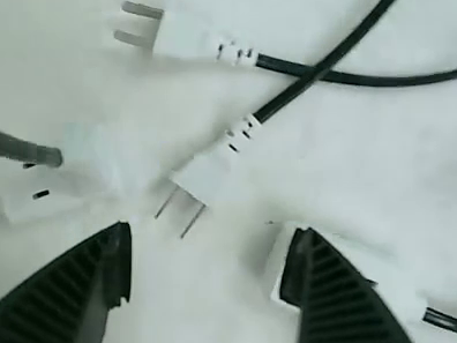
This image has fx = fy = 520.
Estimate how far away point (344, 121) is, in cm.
19.9
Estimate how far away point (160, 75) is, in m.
0.206
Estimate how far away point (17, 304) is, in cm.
10.2
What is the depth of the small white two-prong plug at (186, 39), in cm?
19.6
